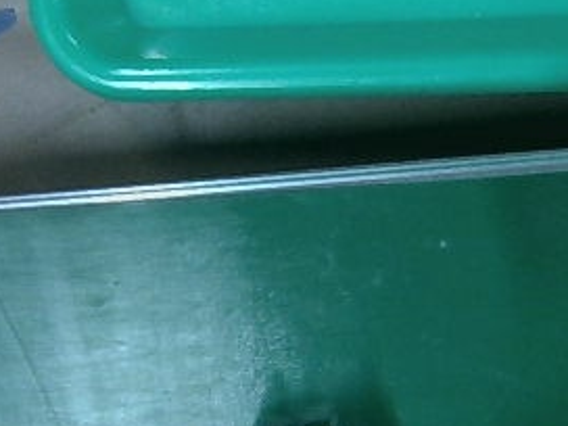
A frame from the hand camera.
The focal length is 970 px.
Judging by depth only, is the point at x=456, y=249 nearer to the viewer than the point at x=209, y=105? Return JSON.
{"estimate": true}
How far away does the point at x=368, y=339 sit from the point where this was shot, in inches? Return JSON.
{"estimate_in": 10.4}
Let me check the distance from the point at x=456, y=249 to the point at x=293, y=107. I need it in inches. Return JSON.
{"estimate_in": 3.6}
